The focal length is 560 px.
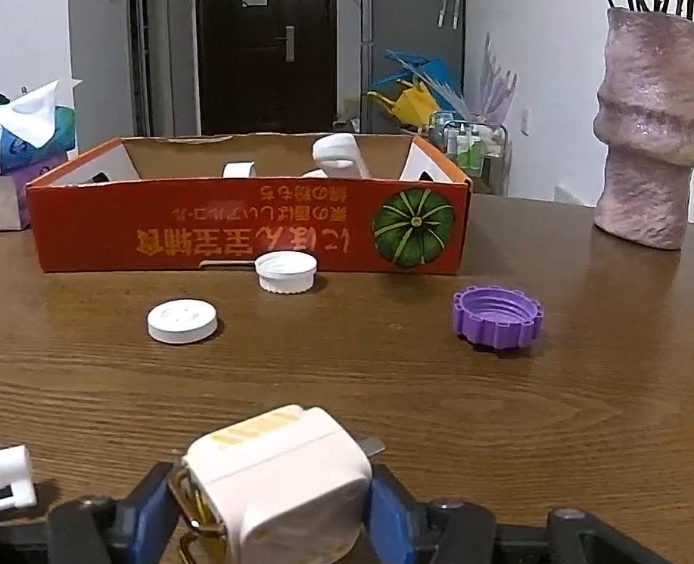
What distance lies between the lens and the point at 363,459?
5.14 inches

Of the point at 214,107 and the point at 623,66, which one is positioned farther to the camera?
the point at 214,107

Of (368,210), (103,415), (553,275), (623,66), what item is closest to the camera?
(103,415)

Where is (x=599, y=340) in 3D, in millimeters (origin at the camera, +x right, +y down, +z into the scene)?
(165, 33, 338)

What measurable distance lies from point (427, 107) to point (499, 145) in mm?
701

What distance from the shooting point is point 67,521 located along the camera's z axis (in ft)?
0.26

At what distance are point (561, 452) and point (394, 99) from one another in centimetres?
276.0

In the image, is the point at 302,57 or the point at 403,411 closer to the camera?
the point at 403,411

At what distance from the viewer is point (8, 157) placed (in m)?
0.48

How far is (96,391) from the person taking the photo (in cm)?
26.0

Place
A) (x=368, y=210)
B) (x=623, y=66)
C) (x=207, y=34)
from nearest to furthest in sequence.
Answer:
(x=368, y=210), (x=623, y=66), (x=207, y=34)

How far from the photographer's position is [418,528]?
9.8 cm

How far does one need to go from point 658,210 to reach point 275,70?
4.49m

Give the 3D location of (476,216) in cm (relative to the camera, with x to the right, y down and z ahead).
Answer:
(13.5, -6.9, 57.6)

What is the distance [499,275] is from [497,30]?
211.9 centimetres

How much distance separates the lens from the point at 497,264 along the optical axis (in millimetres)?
451

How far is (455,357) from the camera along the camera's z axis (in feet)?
1.02

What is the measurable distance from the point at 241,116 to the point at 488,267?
15.171ft

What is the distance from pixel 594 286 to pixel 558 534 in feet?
1.25

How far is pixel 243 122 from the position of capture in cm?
474.0

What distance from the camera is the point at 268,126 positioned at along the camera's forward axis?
4758mm

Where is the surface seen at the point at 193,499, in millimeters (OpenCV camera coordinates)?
(-35, 50, 120)
